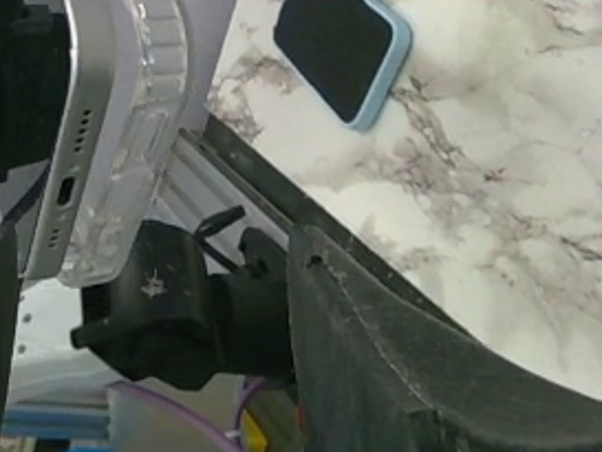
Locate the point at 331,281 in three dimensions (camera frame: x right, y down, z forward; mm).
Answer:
(4, 7, 118)

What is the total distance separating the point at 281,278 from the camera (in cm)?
57.7

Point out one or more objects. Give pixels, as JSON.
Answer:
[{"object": "silver phone", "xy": [58, 89]}]

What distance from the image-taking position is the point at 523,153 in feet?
1.430

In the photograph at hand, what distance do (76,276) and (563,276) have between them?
11.07 inches

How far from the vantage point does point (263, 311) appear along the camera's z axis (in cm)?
54.0

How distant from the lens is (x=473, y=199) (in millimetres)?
463

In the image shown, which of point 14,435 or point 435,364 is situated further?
point 14,435

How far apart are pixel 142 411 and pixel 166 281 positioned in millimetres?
329

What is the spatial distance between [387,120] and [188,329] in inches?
6.84

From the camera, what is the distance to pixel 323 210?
583 millimetres

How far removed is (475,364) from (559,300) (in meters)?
0.332

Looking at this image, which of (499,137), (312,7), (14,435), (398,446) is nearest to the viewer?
(398,446)

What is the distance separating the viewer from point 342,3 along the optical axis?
1.864ft

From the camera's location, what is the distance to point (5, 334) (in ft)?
0.433

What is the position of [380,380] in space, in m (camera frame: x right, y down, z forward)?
(0.007, 0.014, 0.086)

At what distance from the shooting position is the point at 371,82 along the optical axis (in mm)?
530

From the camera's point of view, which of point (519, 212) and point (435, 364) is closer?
point (435, 364)
